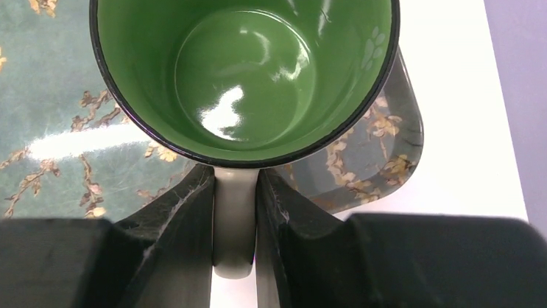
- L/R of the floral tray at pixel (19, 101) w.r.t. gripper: left
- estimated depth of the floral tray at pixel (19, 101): 20.5 centimeters
